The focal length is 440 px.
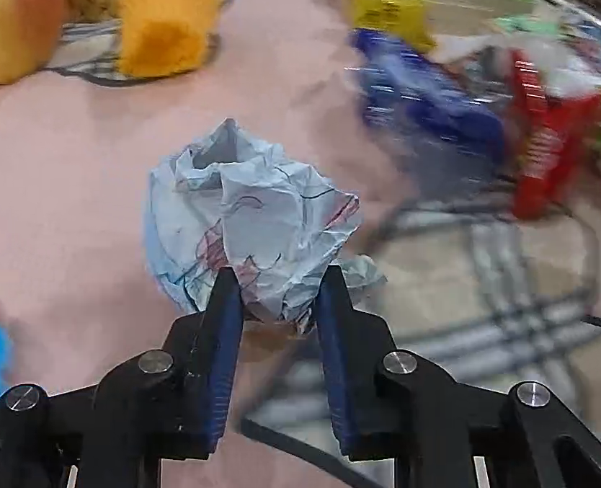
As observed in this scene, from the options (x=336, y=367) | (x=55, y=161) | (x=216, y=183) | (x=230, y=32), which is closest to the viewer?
(x=336, y=367)

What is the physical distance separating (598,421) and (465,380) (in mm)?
67

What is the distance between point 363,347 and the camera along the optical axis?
0.090m

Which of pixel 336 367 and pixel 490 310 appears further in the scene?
pixel 490 310

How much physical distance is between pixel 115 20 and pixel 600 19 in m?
1.454

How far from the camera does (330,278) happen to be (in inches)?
4.47

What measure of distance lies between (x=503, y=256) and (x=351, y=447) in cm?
15.2

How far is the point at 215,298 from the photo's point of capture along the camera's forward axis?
0.104 metres

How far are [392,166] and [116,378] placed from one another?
18.0cm

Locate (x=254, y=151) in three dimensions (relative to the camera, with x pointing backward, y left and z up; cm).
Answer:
(-11.9, 1.3, 2.5)

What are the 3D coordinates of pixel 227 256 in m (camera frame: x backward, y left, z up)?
(-0.112, 0.018, -0.003)

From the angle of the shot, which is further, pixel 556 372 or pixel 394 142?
pixel 394 142

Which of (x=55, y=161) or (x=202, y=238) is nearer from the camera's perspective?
(x=202, y=238)

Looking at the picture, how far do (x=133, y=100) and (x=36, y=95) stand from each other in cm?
6.8

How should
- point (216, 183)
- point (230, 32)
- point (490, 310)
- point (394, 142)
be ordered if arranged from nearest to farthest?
point (216, 183) < point (490, 310) < point (394, 142) < point (230, 32)

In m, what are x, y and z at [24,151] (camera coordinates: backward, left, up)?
(-0.199, 0.146, 0.044)

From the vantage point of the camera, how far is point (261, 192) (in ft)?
0.351

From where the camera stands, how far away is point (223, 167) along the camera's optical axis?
10.7 cm

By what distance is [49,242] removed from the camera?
0.170 metres

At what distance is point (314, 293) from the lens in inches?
4.46

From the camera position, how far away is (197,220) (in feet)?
0.371

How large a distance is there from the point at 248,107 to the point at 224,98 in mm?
17

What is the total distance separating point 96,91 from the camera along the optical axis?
0.779ft
